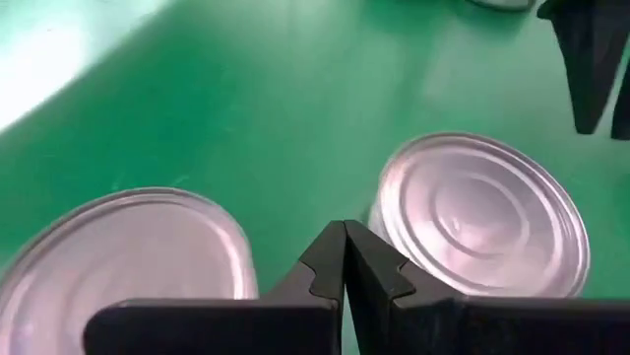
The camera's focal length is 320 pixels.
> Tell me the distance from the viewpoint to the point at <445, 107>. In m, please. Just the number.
0.212
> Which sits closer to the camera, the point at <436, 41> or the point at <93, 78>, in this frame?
point at <93, 78>
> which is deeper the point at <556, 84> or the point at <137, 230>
point at <556, 84>
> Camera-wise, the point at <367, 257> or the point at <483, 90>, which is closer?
point at <367, 257>
